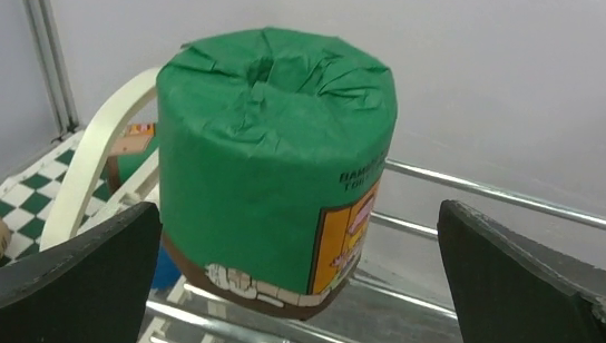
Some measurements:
> Would you say the spot at pixel (430, 52) sits under 0.7 metres away from the camera?
yes
> Which lies at the greater depth: the spot at pixel (299, 52) or the spot at pixel (16, 153)?
the spot at pixel (16, 153)
> Does the spot at pixel (565, 52) or the spot at pixel (556, 190) sit farther from the camera?
the spot at pixel (556, 190)
> Of the two, the spot at pixel (22, 37) and the spot at pixel (244, 110), which is closest to the camera?
the spot at pixel (244, 110)
> dist the spot at pixel (299, 52) to the spot at pixel (244, 110) in meters?
0.057 metres
